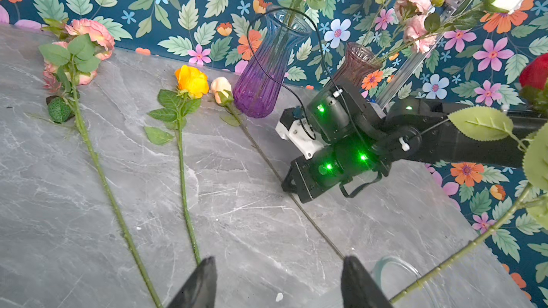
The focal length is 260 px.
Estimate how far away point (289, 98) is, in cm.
75.5
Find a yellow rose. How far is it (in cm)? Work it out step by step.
Position in the image: (192, 79)
Endpoints: (175, 72), (208, 90)
Apparent size = √((208 − 175)² + (90 − 72)²) = 38 px
Physical size ≈ 7.6 cm
Distance from the camera = focal length × physical size / apparent size = 260 × 7.6 / 38 = 52.0 cm
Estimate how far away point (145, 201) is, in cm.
37.7
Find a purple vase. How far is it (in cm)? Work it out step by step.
Position in the image: (256, 89)
Endpoints: (243, 113), (294, 12)
Apparent size = √((294 − 243)² + (113 − 12)²) = 113 px
Physical size ≈ 23.5 cm
Distance from the camera = focal length × physical size / apparent size = 260 × 23.5 / 113 = 54.1 cm
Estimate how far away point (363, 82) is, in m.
0.971
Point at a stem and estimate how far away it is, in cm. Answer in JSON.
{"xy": [178, 131], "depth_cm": 48.9}
